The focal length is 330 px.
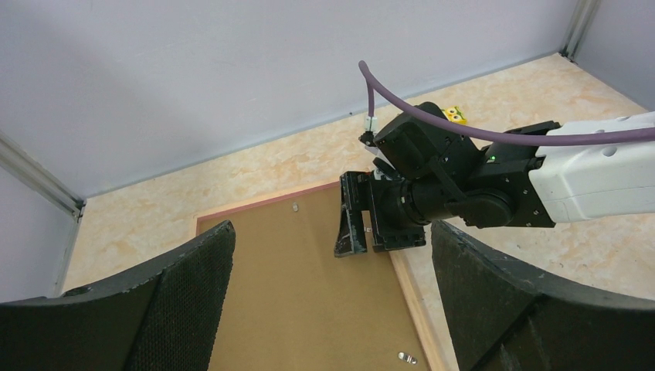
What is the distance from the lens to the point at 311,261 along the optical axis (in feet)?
1.724

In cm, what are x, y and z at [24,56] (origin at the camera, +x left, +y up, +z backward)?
(47.7, 20.0, -51.1)

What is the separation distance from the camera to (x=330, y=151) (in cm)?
67.7

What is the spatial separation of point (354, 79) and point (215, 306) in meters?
0.645

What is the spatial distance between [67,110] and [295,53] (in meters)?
0.418

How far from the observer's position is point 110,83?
0.573 metres

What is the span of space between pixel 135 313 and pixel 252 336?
43.7cm

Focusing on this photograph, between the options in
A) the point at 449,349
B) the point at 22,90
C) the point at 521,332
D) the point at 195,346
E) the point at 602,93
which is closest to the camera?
the point at 521,332

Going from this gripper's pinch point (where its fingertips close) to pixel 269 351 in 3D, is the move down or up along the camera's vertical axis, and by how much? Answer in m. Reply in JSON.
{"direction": "down", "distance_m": 0.205}

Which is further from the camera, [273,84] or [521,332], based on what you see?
[273,84]

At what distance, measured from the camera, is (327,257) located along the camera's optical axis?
0.526 metres

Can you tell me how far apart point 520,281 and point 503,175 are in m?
0.199

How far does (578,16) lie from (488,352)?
92.0 centimetres

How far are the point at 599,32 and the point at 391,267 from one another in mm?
713

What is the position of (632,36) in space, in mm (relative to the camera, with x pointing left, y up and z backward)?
(-601, 298, -662)

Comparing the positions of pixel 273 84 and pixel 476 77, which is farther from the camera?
pixel 476 77

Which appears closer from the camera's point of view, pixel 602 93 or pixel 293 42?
pixel 293 42

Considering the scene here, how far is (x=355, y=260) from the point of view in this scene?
516mm

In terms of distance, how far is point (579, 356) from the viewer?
61mm

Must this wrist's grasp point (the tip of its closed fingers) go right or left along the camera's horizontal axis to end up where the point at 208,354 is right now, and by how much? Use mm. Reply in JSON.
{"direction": "left", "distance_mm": 44}

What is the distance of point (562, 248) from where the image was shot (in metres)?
0.476

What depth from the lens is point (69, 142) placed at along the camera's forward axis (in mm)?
626

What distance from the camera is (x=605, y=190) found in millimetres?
215

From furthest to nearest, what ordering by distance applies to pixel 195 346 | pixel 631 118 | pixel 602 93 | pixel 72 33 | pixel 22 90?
1. pixel 602 93
2. pixel 22 90
3. pixel 72 33
4. pixel 631 118
5. pixel 195 346

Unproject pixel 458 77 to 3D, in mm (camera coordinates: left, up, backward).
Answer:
(-290, 249, -768)

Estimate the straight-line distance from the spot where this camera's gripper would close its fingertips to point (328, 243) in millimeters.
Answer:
400

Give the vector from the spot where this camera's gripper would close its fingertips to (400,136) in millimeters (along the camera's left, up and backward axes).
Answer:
(-61, 64, -155)
